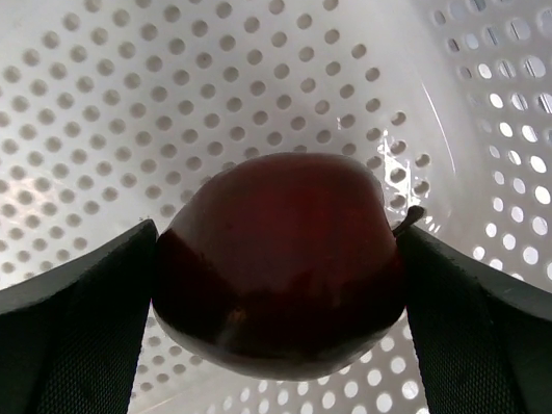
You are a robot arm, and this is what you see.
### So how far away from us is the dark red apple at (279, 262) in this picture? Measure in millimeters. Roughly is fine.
105 millimetres

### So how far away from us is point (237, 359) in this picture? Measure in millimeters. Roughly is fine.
110 millimetres

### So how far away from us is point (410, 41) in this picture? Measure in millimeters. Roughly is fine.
151 millimetres

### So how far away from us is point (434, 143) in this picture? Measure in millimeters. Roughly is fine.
170 millimetres

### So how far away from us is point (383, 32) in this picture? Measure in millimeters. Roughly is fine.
153 millimetres

